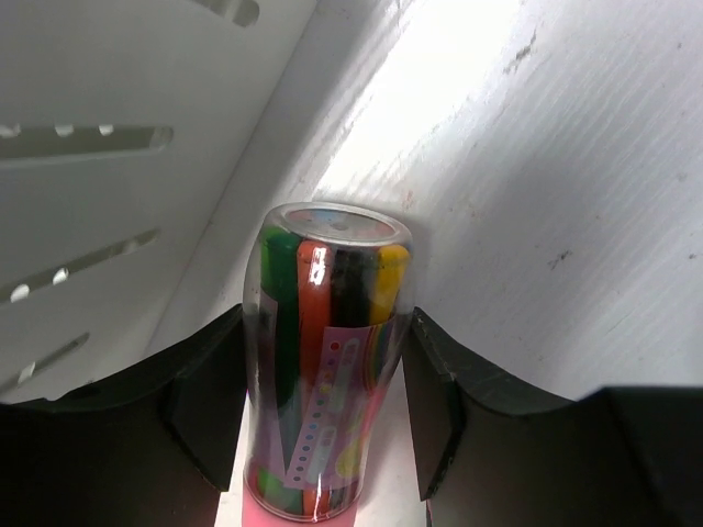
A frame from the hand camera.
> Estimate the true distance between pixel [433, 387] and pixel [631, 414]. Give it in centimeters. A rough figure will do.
Just about 6 cm.
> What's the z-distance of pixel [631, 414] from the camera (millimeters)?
The camera is 36 mm from pixel [631, 414].
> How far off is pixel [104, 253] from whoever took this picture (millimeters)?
Depth: 104 mm.
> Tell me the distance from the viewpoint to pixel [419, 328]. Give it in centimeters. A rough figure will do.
Roughly 12 cm.
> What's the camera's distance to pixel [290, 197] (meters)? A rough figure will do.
It's 0.15 m away.
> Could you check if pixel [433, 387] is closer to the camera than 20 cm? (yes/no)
yes
